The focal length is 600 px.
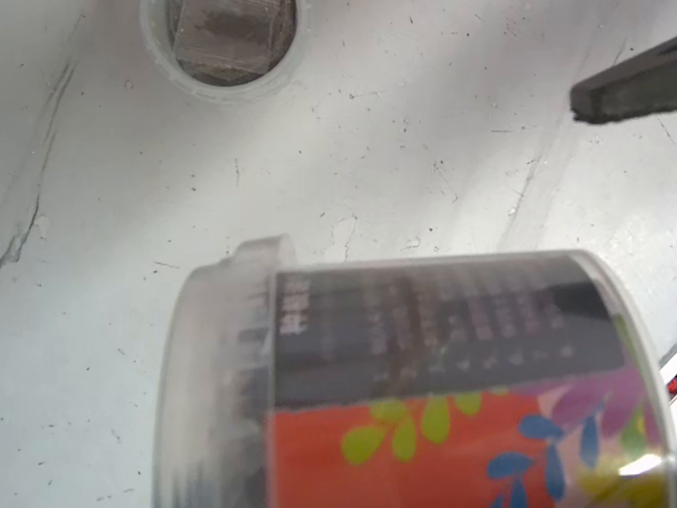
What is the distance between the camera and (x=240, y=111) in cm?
32.3

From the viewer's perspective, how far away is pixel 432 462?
0.078 metres

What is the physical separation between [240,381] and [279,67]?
199 mm

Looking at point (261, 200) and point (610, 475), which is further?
point (261, 200)

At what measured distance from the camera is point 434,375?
0.267 feet

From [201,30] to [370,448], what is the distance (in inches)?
8.81

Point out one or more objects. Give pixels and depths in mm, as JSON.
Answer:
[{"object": "tilted seed container", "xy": [427, 461], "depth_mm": 78}]

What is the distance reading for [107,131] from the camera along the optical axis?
326 mm

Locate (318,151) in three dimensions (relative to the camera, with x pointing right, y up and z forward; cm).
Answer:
(-0.9, 5.2, 32.4)

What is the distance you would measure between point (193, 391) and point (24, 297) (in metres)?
0.288

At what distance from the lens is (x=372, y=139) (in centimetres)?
32.3

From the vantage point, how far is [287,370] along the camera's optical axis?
0.081 meters

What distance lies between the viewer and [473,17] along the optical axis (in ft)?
1.028

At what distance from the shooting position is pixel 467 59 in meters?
0.316

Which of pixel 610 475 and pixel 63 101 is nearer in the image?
pixel 610 475

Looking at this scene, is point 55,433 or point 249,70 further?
point 55,433

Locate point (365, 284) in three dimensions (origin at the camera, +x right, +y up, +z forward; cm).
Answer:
(0.5, -0.4, 9.3)

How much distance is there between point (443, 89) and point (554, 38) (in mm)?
71
